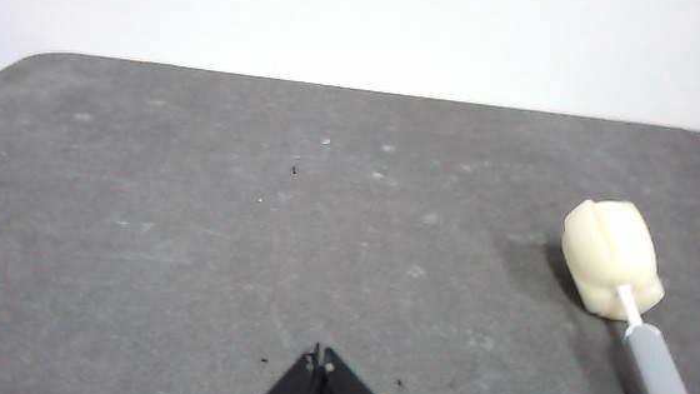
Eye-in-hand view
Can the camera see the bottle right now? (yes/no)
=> No
I'd like the distance from the camera to the cup brush.
=> 342 millimetres
